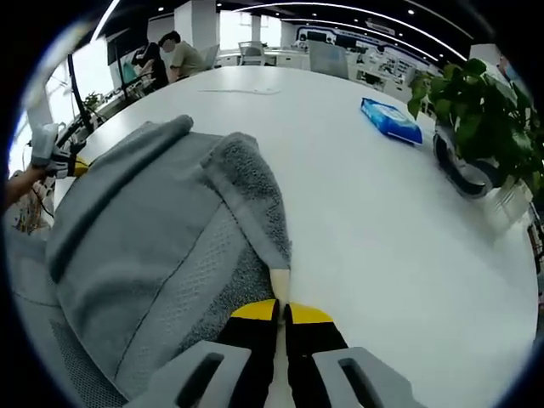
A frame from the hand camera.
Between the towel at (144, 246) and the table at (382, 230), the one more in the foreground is the towel.
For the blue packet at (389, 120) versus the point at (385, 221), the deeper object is the blue packet at (389, 120).
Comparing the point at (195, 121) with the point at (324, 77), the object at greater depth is the point at (324, 77).
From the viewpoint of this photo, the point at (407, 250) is 14.6 cm away.
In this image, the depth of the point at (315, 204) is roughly 17.3 cm.
